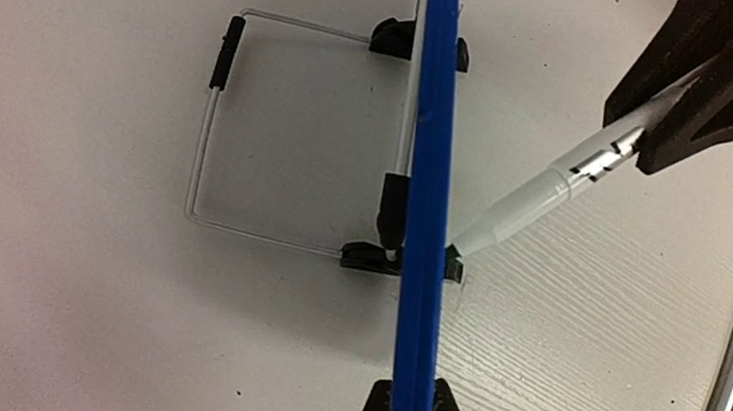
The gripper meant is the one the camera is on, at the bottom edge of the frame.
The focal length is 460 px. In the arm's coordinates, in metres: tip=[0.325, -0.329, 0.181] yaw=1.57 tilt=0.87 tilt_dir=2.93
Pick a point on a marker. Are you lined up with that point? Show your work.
Marker: pixel (605, 150)
Spot straight below the gripper: (343, 363)
Error right in the image ≈ 0.044 m
Error up in the image ≈ 0.055 m
Image right, in the arm's axes = (cos(yaw), sin(yaw)) = (cos(1.57), sin(1.57)) = (0.001, 1.000)
Image up, in the arm's axes = (-sin(yaw), cos(yaw)) = (-1.000, 0.001)
Move = error right * image right + error up * image up = 0.044 * (0.001, 1.000) + 0.055 * (-1.000, 0.001) = (-0.055, 0.044) m
New position = tip + move = (0.325, -0.329) + (-0.055, 0.044) = (0.270, -0.285) m
Distance to move = sqrt((-0.055)^2 + 0.044^2) = 0.070 m
Lined up (within 0.02 m)? 0.070 >= 0.02, so no
